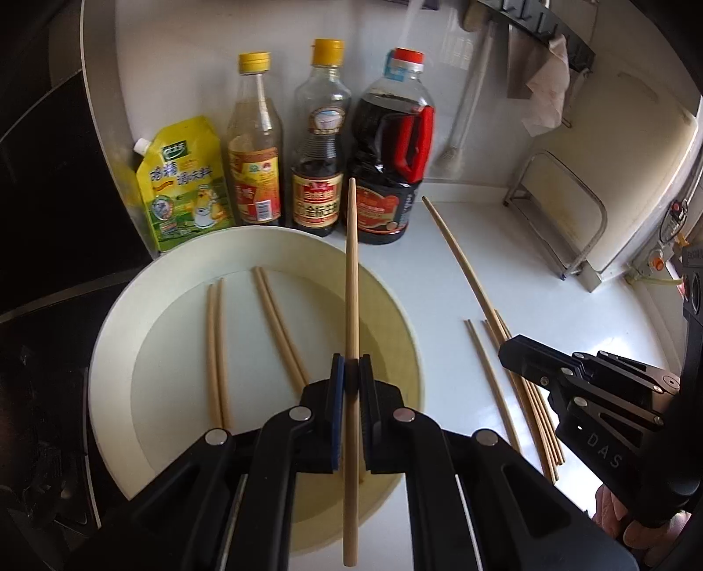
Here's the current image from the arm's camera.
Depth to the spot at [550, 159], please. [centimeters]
Somewhere near 35.2 cm.
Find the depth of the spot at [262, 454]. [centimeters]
5.8 cm or so.
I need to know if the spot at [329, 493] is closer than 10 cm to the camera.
No
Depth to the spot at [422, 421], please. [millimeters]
74 mm, roughly.
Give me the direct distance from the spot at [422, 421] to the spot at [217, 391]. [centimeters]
Approximately 20.1 cm.
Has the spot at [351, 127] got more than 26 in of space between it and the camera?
No
